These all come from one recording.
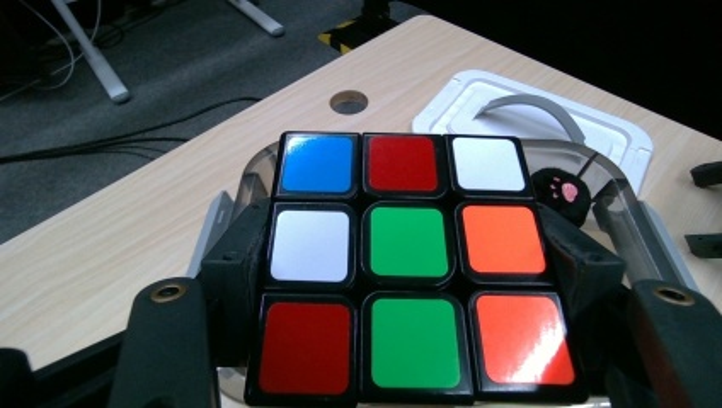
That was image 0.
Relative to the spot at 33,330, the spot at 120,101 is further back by 46.1 in.
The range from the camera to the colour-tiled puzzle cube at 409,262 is 3.1 in.
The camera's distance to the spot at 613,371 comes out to 2.6 in.
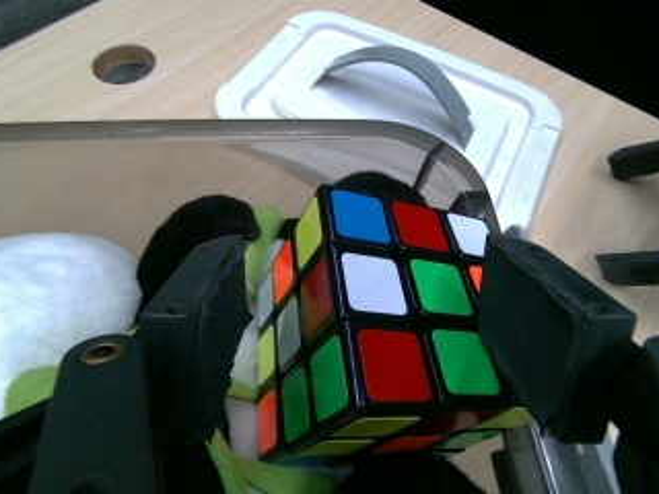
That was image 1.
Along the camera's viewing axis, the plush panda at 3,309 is 4.6 in out.
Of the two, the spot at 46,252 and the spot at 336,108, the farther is the spot at 336,108.
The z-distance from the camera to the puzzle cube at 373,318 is 3.5 in.
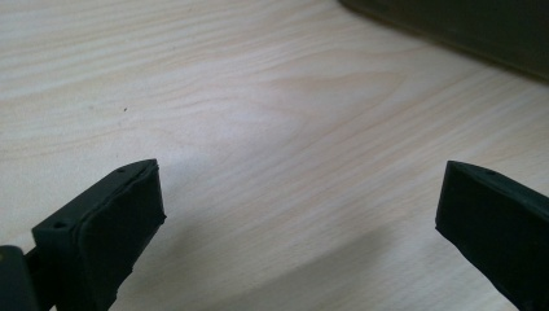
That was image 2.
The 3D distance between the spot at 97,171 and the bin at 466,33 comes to 7.4 in.
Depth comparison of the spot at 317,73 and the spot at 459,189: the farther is the spot at 317,73.
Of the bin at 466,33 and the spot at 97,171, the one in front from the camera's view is the spot at 97,171.
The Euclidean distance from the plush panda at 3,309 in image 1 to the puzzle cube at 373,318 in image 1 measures 3.9 in.
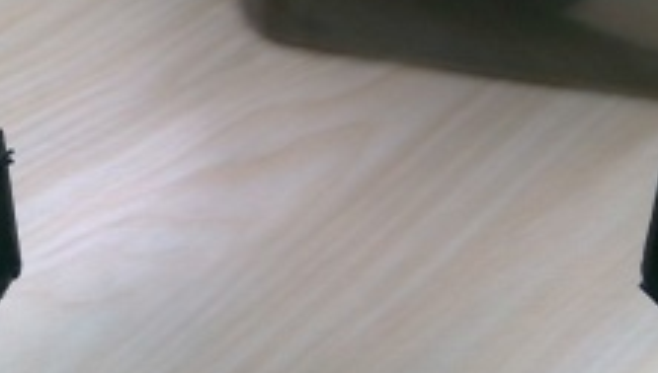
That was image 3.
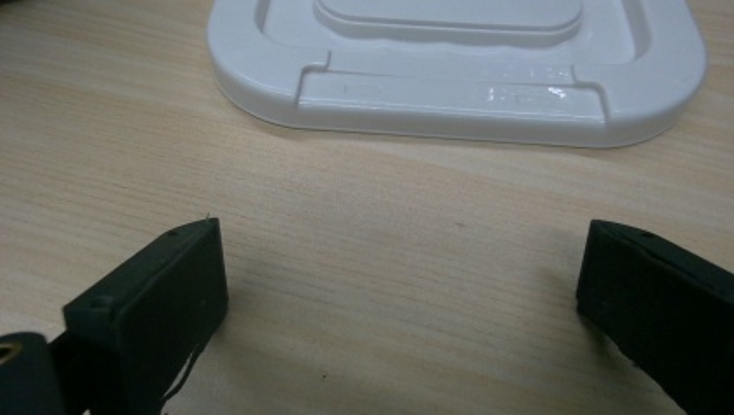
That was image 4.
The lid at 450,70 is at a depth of 4.9 in.
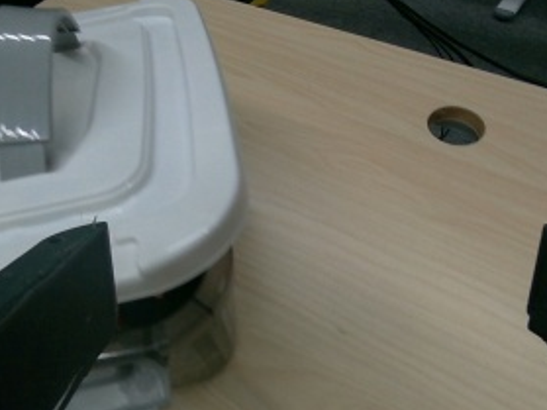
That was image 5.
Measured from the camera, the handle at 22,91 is 7.7 in away.
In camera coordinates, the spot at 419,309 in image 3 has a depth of 7.6 in.
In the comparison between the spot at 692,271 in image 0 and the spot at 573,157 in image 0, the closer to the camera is the spot at 573,157 in image 0.
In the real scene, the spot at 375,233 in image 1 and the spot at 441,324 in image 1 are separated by 1.0 in, point to point.
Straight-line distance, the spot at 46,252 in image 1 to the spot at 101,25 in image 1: 13.1 in.
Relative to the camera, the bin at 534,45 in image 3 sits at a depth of 8.8 in.
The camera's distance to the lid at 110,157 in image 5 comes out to 7.8 in.
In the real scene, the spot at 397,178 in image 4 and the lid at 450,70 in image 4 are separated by 1.7 in, point to point.
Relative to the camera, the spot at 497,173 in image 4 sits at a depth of 4.6 in.
